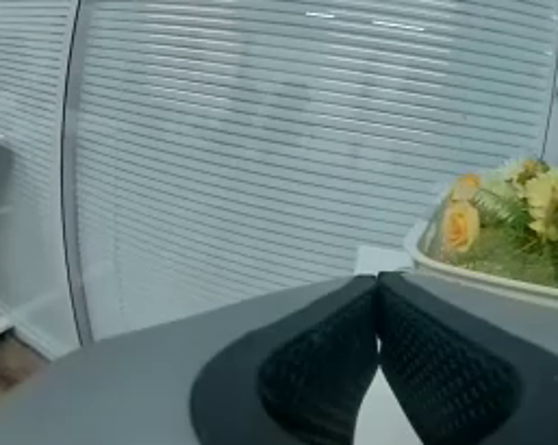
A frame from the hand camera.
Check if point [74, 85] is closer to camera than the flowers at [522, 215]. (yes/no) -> No
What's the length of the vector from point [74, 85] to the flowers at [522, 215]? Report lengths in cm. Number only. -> 95.5
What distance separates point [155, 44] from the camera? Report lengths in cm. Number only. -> 64.5
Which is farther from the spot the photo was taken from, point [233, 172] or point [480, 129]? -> point [233, 172]
